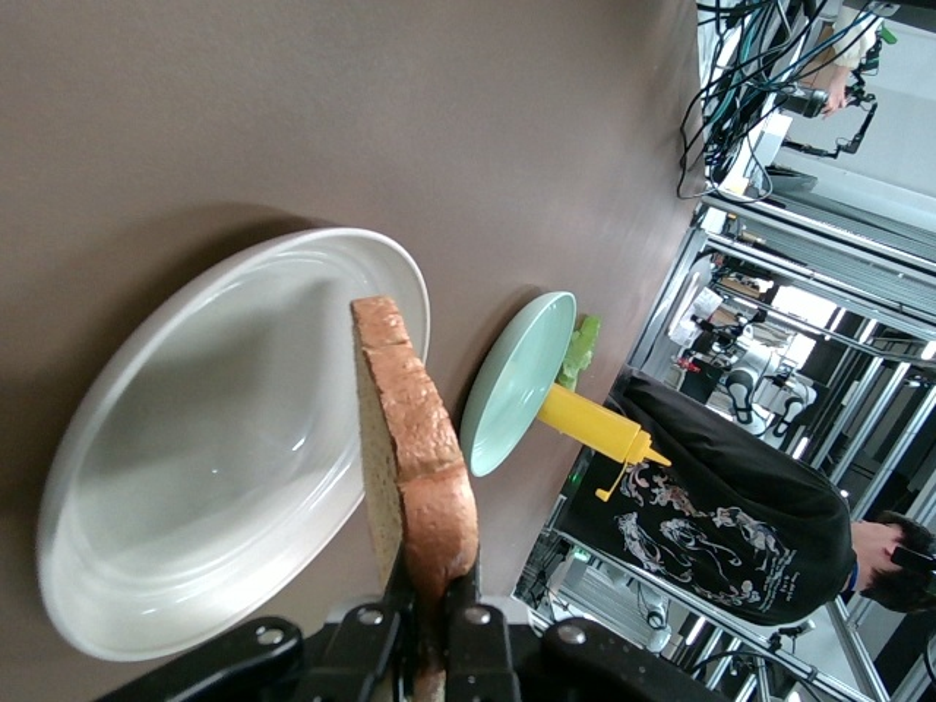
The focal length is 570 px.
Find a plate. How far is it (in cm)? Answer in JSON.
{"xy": [206, 474], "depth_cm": 23.2}
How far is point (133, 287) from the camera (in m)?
0.18
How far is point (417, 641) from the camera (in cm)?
13.0
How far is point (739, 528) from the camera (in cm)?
128.2
